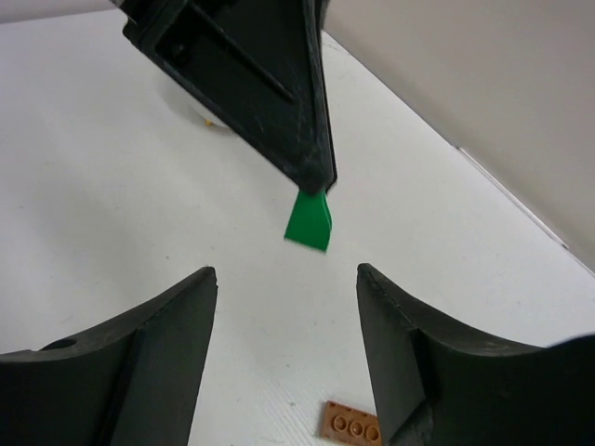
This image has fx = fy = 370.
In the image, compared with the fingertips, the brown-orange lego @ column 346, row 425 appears lower.
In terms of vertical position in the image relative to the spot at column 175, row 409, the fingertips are further up.
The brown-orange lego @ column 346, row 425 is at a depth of 13.2 inches.
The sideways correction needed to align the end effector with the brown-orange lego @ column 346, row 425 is 1.9 inches to the right.
